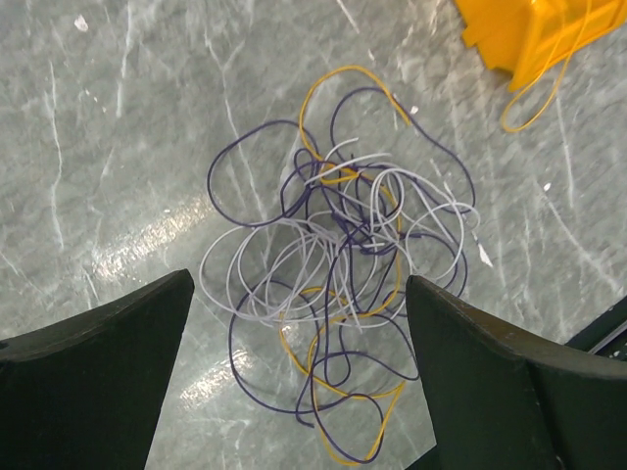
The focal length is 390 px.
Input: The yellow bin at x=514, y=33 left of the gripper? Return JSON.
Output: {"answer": false}
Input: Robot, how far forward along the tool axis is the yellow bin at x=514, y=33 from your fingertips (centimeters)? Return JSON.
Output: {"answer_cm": 21}
